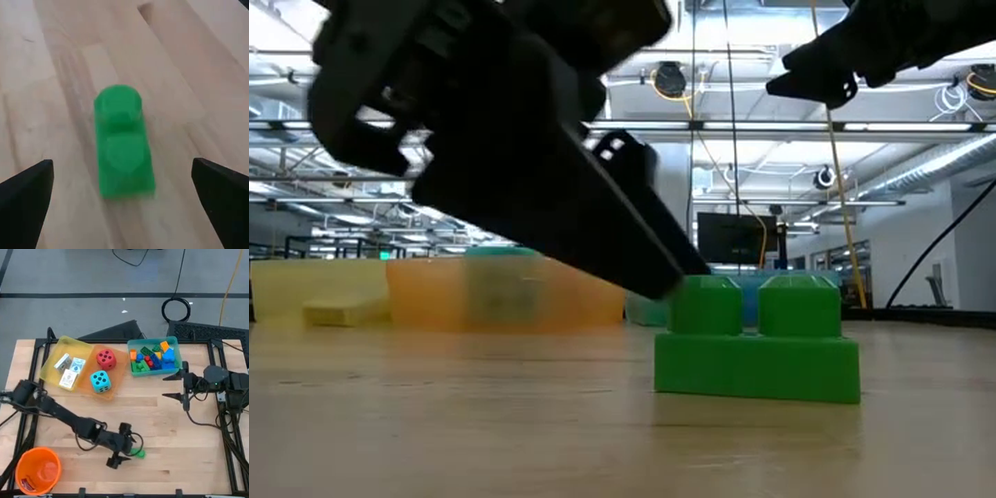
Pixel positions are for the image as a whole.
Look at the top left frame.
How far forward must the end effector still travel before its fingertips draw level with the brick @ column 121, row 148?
About 1.7 centimetres

